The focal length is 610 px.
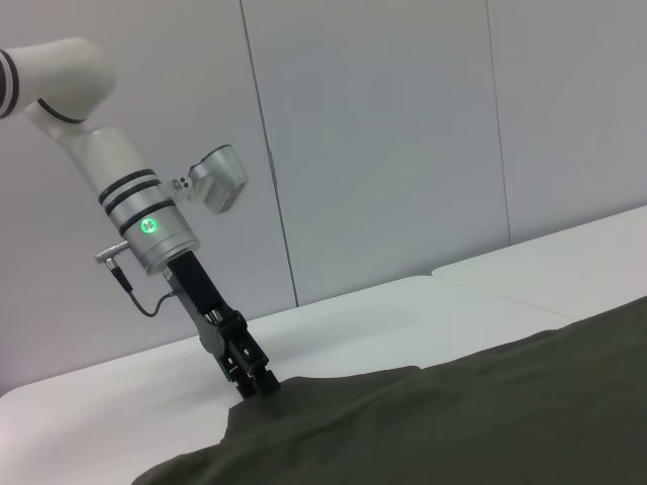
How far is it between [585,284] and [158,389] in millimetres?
526

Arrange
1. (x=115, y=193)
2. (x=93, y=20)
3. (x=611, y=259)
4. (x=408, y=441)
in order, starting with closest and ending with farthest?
(x=408, y=441) → (x=115, y=193) → (x=93, y=20) → (x=611, y=259)

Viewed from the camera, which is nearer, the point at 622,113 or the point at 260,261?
the point at 260,261

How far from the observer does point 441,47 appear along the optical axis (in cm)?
92.5

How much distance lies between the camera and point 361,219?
0.912 metres

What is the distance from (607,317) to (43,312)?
0.649 meters

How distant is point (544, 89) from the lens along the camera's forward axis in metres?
1.013

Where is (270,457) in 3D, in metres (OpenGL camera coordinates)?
(-0.045, -0.164, -0.473)

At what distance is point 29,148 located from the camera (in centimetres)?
71.8

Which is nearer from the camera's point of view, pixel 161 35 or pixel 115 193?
pixel 115 193

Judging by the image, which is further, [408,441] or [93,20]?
[93,20]

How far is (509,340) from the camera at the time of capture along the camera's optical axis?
64.0 cm

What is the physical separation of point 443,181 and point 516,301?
10.74 inches

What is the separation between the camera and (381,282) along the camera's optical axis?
0.941m

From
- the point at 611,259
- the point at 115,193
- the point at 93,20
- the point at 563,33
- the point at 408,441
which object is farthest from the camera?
the point at 563,33

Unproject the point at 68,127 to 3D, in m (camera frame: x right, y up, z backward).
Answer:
(-0.231, 0.104, -0.548)

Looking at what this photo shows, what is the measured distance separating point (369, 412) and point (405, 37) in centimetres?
59.1

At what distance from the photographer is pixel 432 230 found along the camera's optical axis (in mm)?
966

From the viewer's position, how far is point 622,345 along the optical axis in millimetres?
581

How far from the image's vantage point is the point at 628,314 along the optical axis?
0.651 meters

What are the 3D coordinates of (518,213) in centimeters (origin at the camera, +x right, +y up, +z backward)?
(31.7, 5.2, -103.0)

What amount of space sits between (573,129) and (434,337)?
561 mm

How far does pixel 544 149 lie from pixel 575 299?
1.268 feet
